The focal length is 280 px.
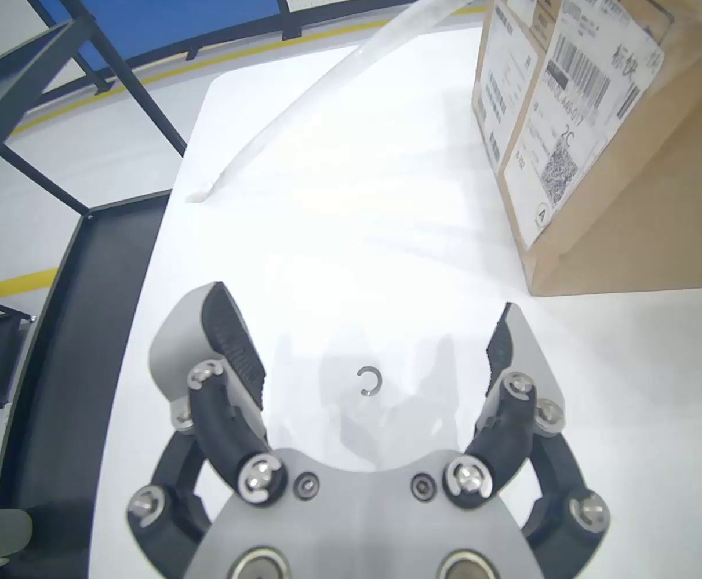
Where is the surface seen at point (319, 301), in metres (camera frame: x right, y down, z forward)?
(-0.025, 0.010, 0.220)

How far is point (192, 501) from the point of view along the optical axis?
0.073m

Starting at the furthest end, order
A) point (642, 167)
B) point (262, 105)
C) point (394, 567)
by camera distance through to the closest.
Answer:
point (262, 105) → point (642, 167) → point (394, 567)

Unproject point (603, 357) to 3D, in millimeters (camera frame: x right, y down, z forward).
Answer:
(164, 44, 165)

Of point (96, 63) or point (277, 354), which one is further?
point (96, 63)

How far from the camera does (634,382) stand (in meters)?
0.155

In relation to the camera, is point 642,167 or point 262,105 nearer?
point 642,167

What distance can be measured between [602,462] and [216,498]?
0.237 meters

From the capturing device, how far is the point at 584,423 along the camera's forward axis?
0.498ft

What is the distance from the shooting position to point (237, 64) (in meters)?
1.798

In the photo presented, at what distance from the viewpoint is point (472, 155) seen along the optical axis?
0.258 m

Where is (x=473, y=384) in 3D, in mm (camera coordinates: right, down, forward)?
(79, 62, 174)

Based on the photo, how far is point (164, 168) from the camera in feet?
4.595

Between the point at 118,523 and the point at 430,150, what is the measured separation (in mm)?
386

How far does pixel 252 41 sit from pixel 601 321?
2648 millimetres

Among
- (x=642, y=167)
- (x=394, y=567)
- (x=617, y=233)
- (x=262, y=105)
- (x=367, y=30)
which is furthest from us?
(x=367, y=30)

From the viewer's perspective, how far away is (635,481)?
0.132 metres

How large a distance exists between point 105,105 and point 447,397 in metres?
2.777

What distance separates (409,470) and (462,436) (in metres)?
0.127

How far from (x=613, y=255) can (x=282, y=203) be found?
0.259 m

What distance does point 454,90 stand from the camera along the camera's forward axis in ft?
0.994

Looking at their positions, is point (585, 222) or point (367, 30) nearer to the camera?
point (585, 222)

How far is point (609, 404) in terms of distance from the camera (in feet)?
0.503
